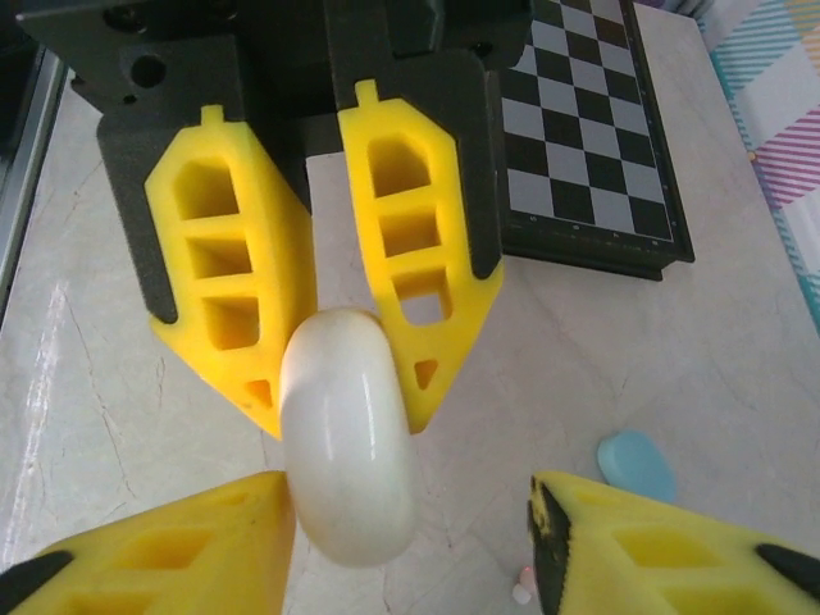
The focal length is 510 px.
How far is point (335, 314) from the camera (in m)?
0.090
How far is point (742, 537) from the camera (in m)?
0.066
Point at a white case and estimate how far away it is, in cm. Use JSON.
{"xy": [349, 442], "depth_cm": 7.8}
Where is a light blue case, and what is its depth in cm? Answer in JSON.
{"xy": [638, 464], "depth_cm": 36.6}
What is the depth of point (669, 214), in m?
0.454
